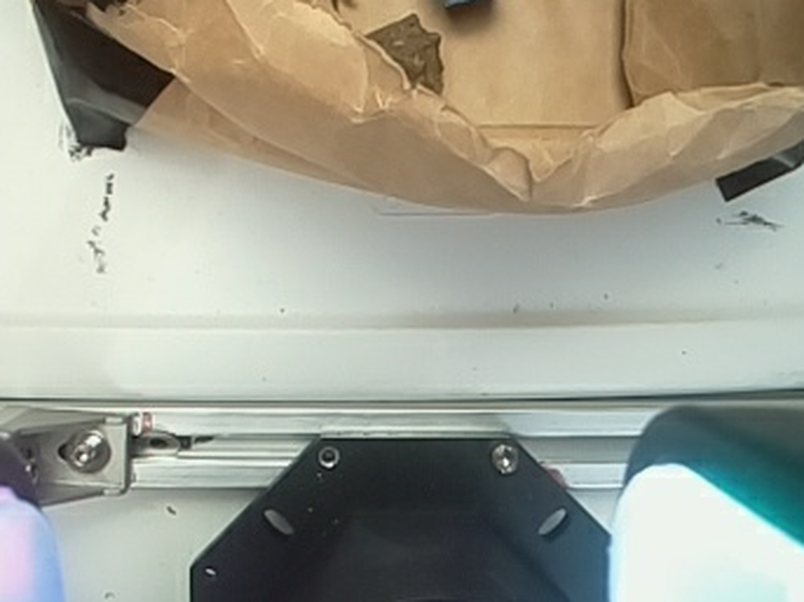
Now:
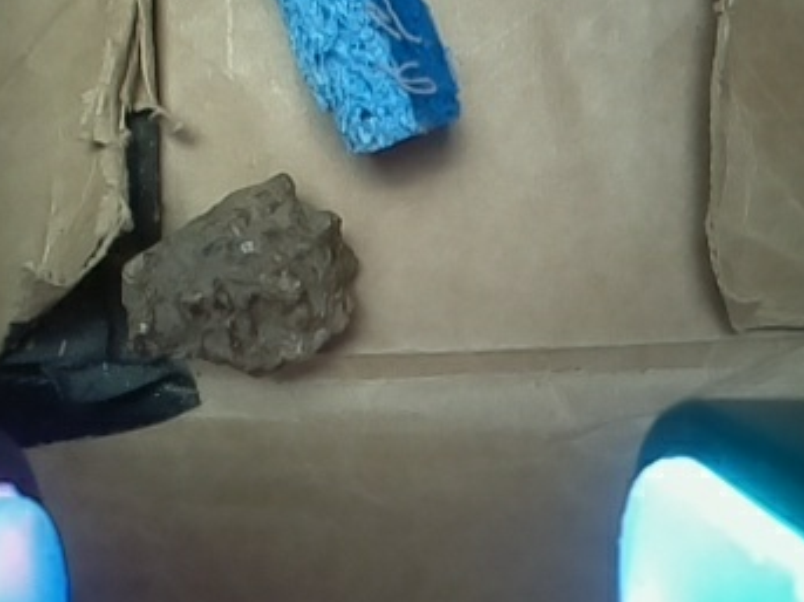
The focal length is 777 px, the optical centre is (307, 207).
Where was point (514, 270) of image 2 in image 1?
[523, 82]
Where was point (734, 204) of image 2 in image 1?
[637, 53]
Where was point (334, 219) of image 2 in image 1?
[438, 36]
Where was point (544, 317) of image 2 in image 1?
[538, 107]
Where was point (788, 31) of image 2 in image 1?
out of view
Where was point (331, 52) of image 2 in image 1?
out of view
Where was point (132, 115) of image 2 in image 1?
out of view
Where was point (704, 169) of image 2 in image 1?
[622, 36]
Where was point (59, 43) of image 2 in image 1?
out of view
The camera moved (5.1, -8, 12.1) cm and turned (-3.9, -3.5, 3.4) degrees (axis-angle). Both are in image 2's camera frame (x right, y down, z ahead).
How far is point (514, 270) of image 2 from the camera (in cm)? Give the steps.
Match in image 1: (523, 82)
Lens distortion: small
Without the rotation = (523, 82) rotated by (3.9, 3.5, -3.4) degrees = (569, 10)
Shift in y = 10 − 270 = -260 px
Pixels from centre = 10 − 207 = -197 px
Depth = (focal length × move down − pixels from centre × move ahead) / shift = (777 × (-8) − (-197) × 12.1) / (-260) = (-6216 − (-2383.7)) / (-260) = -3832.3 / (-260) = 14.7 cm
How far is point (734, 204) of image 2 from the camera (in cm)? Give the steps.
Match in image 1: (637, 53)
Lens distortion: too large to triangulate
Estimated depth ≈ 13.9 cm
